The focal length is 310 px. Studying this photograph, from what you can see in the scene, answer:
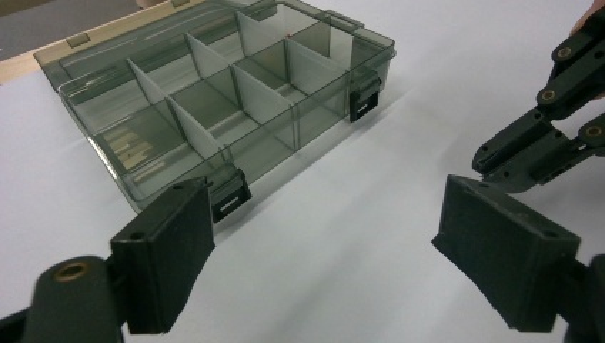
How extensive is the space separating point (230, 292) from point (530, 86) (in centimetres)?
27.7

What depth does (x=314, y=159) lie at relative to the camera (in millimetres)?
210

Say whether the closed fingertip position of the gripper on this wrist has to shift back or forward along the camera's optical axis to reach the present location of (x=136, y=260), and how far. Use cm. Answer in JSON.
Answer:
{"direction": "back", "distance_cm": 4.7}

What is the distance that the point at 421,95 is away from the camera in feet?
0.82

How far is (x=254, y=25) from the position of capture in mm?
249

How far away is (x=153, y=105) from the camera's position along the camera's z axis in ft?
0.61

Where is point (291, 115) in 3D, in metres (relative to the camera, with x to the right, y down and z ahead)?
(-0.006, -0.033, 0.180)

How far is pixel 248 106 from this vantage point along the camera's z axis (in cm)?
22.6

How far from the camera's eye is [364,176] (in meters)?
0.20

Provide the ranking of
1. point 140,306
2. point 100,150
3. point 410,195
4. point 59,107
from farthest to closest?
point 59,107 > point 410,195 > point 100,150 > point 140,306

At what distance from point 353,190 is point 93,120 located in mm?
196

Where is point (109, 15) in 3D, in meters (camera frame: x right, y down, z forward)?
(-1.164, -0.945, 1.849)

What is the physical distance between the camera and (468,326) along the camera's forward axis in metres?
0.14

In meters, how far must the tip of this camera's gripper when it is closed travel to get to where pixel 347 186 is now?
0.08

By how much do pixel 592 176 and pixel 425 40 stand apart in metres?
0.18

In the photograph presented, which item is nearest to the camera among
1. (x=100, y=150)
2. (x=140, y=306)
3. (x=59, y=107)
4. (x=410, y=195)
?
(x=140, y=306)

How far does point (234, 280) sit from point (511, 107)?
0.774ft

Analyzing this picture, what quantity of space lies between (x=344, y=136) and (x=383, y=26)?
0.553 ft

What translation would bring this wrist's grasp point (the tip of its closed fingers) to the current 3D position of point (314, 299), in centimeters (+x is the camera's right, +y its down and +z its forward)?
(-0.3, 5.5, 3.9)

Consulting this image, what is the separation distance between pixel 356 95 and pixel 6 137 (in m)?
0.26

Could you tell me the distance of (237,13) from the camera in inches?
10.02

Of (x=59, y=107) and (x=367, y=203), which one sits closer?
(x=367, y=203)

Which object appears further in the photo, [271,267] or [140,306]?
[271,267]

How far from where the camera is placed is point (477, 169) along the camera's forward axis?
0.17 metres

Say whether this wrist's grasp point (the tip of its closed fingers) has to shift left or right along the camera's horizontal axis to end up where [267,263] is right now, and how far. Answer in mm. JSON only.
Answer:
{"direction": "left", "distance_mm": 28}

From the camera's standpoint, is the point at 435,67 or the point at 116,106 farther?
the point at 435,67

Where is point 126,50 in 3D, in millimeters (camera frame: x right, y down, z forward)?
(-174, -119, 303)
